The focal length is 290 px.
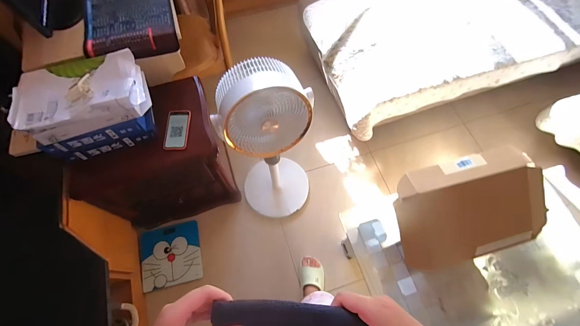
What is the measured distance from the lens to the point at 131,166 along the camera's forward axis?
3.450 ft

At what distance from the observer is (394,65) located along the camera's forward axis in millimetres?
1299

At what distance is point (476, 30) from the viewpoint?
140.1 centimetres

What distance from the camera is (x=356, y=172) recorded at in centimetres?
147.9

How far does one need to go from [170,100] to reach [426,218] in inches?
39.01

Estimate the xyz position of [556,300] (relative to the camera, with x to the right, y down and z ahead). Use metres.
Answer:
(0.839, 0.435, 0.902)

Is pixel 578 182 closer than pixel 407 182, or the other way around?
pixel 407 182

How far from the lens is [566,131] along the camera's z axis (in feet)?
4.571

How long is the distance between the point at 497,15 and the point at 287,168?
4.126 feet

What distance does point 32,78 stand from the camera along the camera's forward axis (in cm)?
89.4

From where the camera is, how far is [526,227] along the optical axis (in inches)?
34.66

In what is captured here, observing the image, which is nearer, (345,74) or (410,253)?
(410,253)

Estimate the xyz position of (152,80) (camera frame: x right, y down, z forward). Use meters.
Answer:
(-0.525, -0.314, 1.091)

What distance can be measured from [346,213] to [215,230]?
613 millimetres

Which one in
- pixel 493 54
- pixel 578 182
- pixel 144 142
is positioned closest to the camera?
pixel 144 142

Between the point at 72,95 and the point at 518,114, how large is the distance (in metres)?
1.957

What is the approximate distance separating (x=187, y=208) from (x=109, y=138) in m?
0.480

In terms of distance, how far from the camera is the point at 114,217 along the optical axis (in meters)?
1.121

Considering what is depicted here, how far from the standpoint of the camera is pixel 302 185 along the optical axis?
1446mm

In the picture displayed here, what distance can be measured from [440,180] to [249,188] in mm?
900

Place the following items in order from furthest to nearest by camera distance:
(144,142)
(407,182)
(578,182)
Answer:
1. (578,182)
2. (144,142)
3. (407,182)

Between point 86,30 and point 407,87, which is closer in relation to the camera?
point 86,30

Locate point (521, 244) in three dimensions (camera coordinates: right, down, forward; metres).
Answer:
(0.748, 0.264, 0.923)
